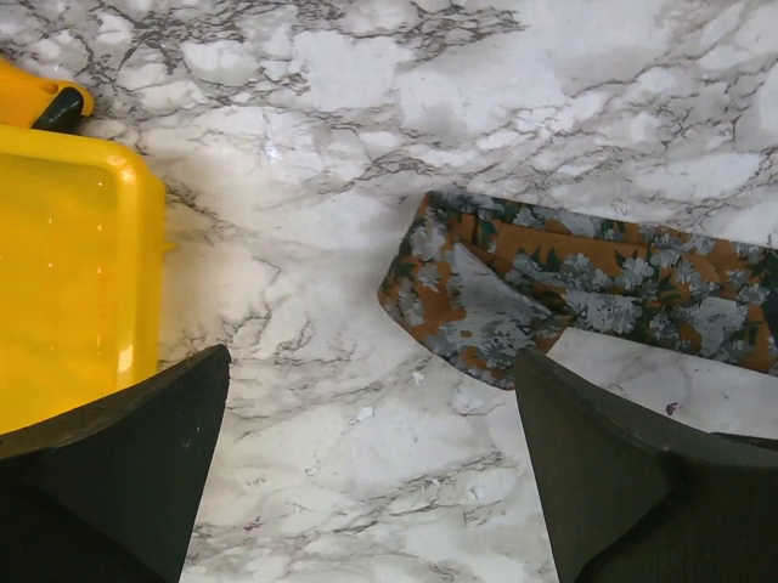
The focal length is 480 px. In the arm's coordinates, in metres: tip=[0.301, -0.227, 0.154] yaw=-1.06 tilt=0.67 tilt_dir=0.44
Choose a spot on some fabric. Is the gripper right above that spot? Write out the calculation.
Fabric: pixel (490, 276)
Where the gripper would land: (369, 282)
Gap right in the picture ≈ 0.056 m
Gap up in the picture ≈ 0.013 m
Picture right, in the arm's axes = (cos(yaw), sin(yaw)) = (cos(-1.06), sin(-1.06)) = (0.489, -0.872)
Picture up, in the arm's axes = (-sin(yaw), cos(yaw)) = (0.872, 0.489)
Move = gap right · picture right + gap up · picture up = 0.056 · (0.489, -0.872) + 0.013 · (0.872, 0.489) = (0.039, -0.042) m
Goal = tip + move = (0.301, -0.227) + (0.039, -0.042) = (0.340, -0.269) m
Length of the move = √(0.039² + (-0.042)²) = 0.057 m
Lined up (within 0.02 m)? 0.057 ≥ 0.02, so no
